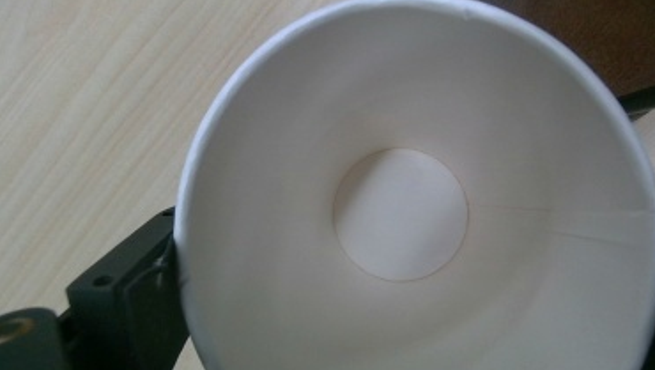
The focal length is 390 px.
<question>Point column 39, row 142: more than 10 cm from the lens or not?</question>
<answer>Yes</answer>
<question>What's the depth of point column 330, row 223 in this frame? Tell me briefly.</question>
<answer>It's about 16.9 cm away.</answer>
<question>Guess how far point column 146, row 46 is from the lens. Tell me briefly.</question>
<answer>Close to 19.5 cm.</answer>
<question>Is it the case that point column 638, row 100 lies farther from the camera than point column 100, row 62?</question>
<answer>No</answer>
<question>How far into the scene is point column 59, row 154, counting from the camera? Tell me briefly.</question>
<answer>20.2 cm.</answer>
<question>What distance is point column 62, row 229 from the camera at? Tell me briefly.</question>
<answer>20.2 cm or so.</answer>
